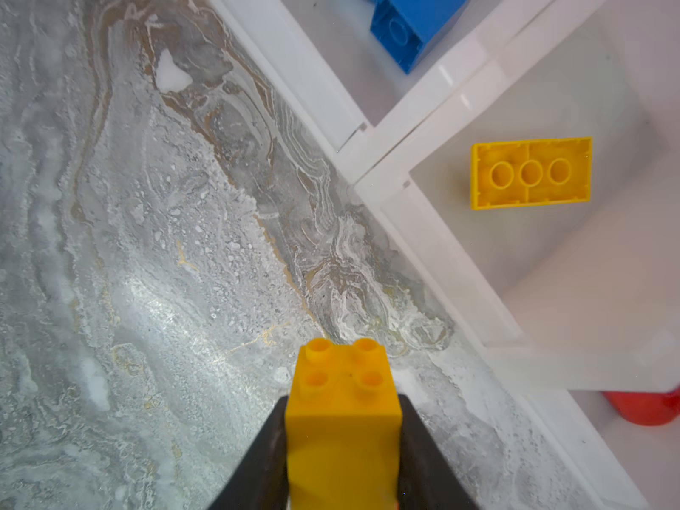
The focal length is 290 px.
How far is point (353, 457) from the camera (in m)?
0.078
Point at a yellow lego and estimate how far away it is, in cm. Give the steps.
Position in the image: (344, 411)
Edge pixels: (285, 424), (401, 424)
Span in pixels = 401 − 285 = 116 px
True span ≈ 3.1 cm
Depth = focal length × true span / span in pixels = 290 × 3.1 / 116 = 7.8 cm
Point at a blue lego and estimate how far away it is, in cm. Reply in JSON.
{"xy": [409, 25], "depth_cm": 13.9}
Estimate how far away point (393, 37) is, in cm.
15.0
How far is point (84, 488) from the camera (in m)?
0.184
